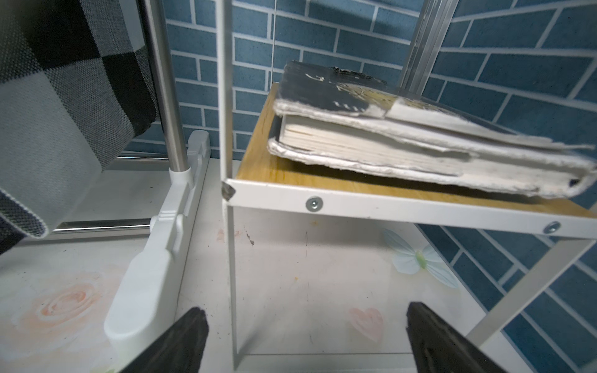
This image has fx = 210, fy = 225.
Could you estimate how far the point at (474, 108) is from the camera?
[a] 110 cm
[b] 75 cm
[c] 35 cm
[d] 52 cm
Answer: c
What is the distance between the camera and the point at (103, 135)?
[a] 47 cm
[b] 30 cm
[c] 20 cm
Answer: c
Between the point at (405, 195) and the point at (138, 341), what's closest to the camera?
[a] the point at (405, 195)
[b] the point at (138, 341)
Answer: a
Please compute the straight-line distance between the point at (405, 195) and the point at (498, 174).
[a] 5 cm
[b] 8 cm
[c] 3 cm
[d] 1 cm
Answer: a
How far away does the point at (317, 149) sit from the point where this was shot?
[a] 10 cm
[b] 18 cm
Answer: a
